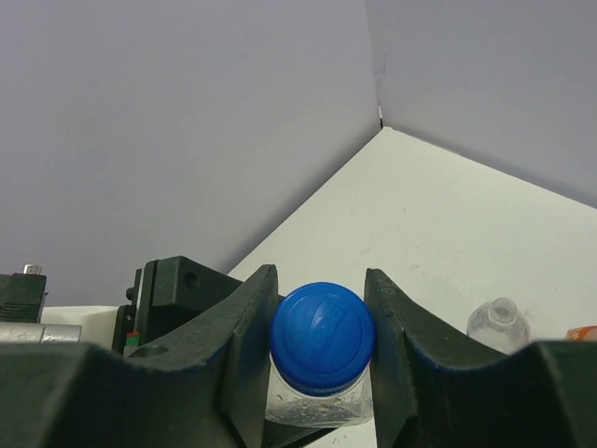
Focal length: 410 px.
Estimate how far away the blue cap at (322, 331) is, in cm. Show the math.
Physical span ≈ 2.9 cm
Edges: (322, 283), (322, 395)
Apparent span = 395 − 283 = 112 px
Depth = focal length × physical span ÷ apparent span = 410 × 2.9 ÷ 112 = 10.6 cm
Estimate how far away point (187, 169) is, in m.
0.636
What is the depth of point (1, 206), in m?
0.471
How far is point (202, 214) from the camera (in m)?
0.701
